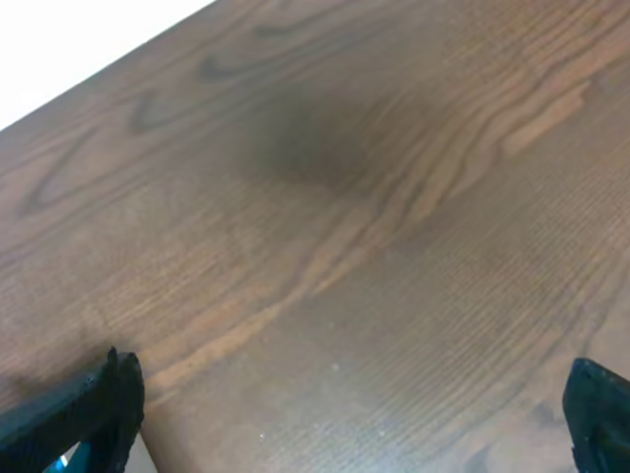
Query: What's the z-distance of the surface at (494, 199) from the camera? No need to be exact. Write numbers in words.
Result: thirty-eight centimetres
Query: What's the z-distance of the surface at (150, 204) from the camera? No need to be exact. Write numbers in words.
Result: forty-four centimetres
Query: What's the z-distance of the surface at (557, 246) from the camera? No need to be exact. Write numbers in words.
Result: thirty-six centimetres
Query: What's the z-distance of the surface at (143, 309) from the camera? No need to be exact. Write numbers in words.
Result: forty-one centimetres
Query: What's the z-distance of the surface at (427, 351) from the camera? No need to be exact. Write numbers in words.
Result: thirty-five centimetres
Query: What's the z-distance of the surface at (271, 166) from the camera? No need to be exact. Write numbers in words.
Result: forty-three centimetres
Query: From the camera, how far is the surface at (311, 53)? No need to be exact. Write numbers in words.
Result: forty-six centimetres
